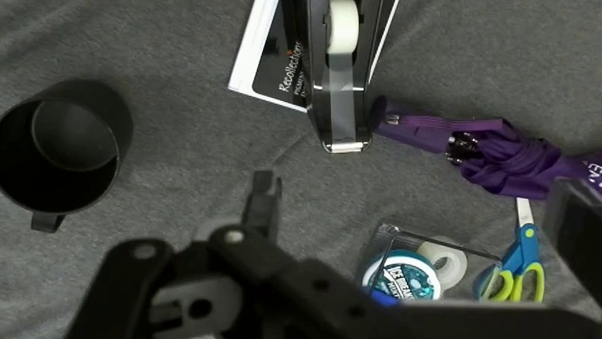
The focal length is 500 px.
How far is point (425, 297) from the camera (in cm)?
52.2
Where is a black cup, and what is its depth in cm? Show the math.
Location: (61, 137)
Edges: (3, 191), (125, 104)
Apparent size = sqrt((125 - 3)**2 + (191 - 104)**2) = 150 px
Actual size ~ 11.2 cm
Distance from the camera = focal length * actual size / apparent size = 500 * 11.2 / 150 = 37.3 cm
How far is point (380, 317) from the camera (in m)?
0.083
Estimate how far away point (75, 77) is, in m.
0.422
